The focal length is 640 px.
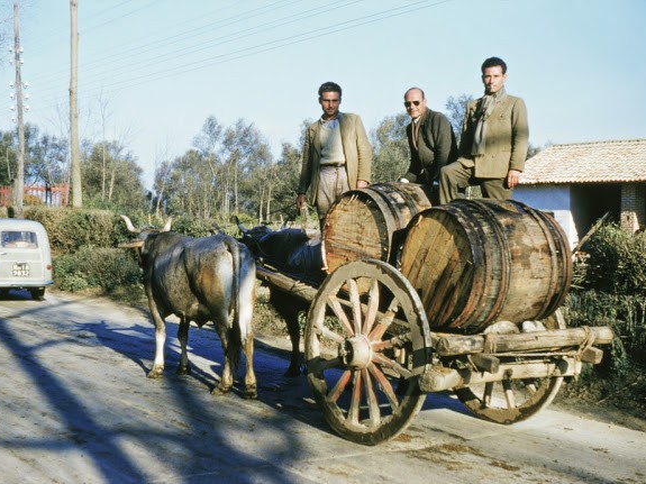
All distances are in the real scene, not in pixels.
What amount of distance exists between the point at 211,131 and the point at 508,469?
45.9 m

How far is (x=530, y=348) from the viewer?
4.74 metres

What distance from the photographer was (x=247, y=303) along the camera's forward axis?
6647 mm

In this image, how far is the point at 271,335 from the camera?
10.9 meters

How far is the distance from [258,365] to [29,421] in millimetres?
3348

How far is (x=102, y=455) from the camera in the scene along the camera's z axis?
4.71 m

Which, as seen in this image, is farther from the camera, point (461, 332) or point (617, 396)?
point (617, 396)

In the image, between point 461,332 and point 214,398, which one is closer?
point 461,332

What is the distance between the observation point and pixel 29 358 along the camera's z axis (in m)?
8.10

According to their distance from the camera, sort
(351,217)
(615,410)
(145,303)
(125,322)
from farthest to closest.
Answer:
(145,303), (125,322), (615,410), (351,217)

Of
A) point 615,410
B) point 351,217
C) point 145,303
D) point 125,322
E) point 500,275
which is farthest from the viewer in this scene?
point 145,303

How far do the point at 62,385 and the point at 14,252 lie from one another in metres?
8.30

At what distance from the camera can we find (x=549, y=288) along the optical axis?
4.90 meters

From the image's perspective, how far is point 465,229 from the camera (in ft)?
15.2

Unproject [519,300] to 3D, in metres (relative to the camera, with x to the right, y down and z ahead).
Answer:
(1.47, 0.44, 4.83)

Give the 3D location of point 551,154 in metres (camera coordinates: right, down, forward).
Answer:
(10.48, -4.03, 29.74)

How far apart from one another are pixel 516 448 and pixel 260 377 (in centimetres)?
331

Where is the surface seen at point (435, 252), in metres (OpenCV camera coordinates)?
(0.86, 0.08, 4.93)

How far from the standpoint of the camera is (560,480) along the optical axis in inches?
179

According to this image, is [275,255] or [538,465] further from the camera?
[275,255]

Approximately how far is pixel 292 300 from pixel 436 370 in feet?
10.5

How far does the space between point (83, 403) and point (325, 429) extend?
2375 millimetres

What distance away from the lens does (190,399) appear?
643cm
